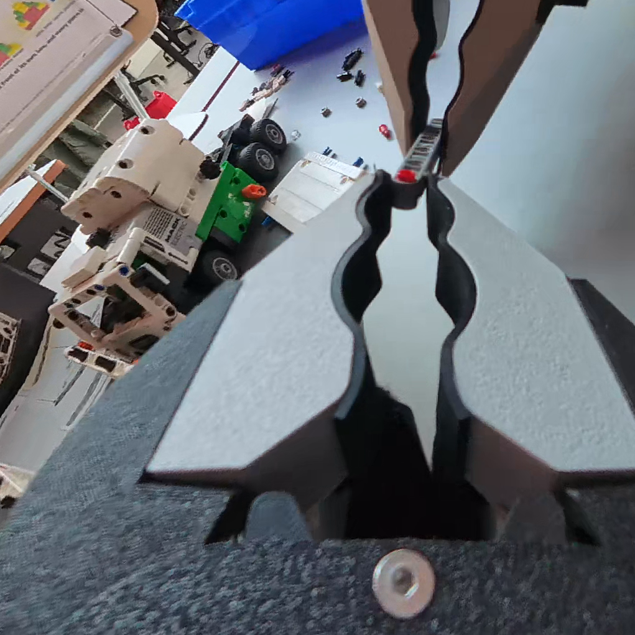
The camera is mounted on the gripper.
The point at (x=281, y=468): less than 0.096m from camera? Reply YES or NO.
YES
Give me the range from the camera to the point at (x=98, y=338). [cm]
33.7cm
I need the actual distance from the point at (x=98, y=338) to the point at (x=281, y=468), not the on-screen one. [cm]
29.3cm
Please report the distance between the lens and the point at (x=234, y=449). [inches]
2.9in
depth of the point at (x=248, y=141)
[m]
0.422m
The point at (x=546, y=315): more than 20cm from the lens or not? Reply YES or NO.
NO
